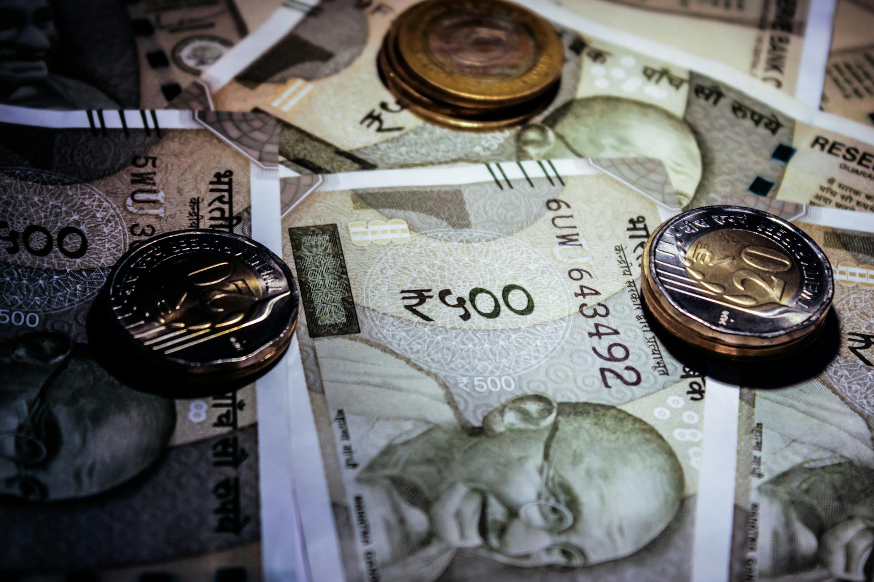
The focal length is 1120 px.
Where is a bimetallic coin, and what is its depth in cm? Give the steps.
Pixel: (203, 304)
Edges: (109, 292), (295, 317)
Apparent size = √((295 - 109)² + (317 - 292)²) = 188 px
Physical size ≈ 2.6 cm
Distance from the camera = focal length · physical size / apparent size = 1120 · 2.6 / 188 = 15.5 cm
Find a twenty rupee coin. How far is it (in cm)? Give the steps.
Pixel: (737, 281)
Edges: (644, 258), (830, 303)
Apparent size = √((830 - 644)² + (303 - 258)²) = 191 px
Physical size ≈ 2.8 cm
Distance from the camera = focal length · physical size / apparent size = 1120 · 2.8 / 191 = 16.4 cm
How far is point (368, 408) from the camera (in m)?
0.158
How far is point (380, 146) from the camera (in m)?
0.188
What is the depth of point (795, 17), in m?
0.216
